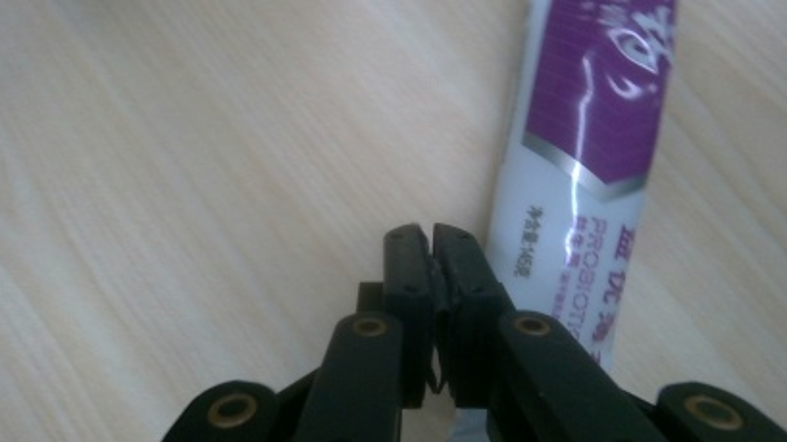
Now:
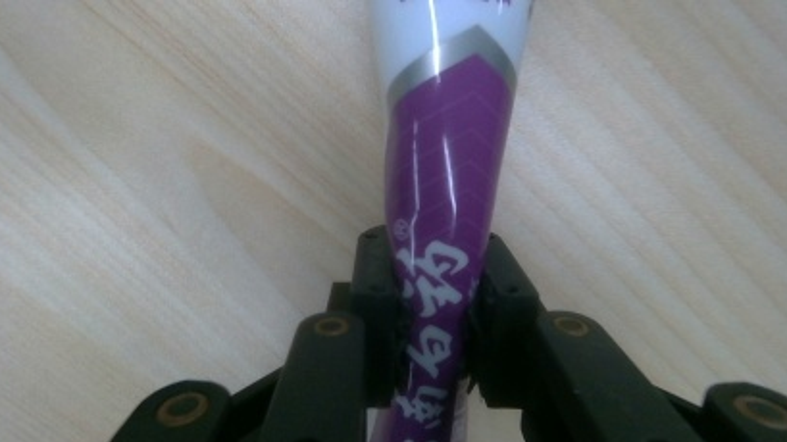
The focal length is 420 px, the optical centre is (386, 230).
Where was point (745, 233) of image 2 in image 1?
out of view
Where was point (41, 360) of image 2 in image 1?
[334, 74]
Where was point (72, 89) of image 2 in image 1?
out of view
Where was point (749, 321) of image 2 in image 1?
out of view
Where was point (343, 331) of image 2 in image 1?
on the gripper
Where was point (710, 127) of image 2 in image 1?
out of view
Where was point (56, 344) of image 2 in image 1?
[355, 61]
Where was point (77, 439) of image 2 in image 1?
[335, 164]
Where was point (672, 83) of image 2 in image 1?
out of view
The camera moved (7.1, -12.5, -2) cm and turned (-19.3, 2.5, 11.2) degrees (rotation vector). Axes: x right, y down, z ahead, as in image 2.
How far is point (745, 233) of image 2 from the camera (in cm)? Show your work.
In image 1: out of view, so can't triangulate
Estimated depth ≈ 11.4 cm
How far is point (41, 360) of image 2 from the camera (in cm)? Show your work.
In image 1: (334, 74)
Lens distortion: small
With the camera's turn undone = (334, 74) rotated by (19.3, -2.5, -11.2) degrees = (250, -100)
Parallax in y = -100 - 360 = -460 px
Pixels from centre = -100 - 230 = -330 px
Depth = (focal length · move down - pixels from centre · move ahead) / parallax = (420 · (-12.5) - (-330) · (-2)) / (-460) = (-5250 - 660) / (-460) = -5910 / (-460) = 12.8 cm
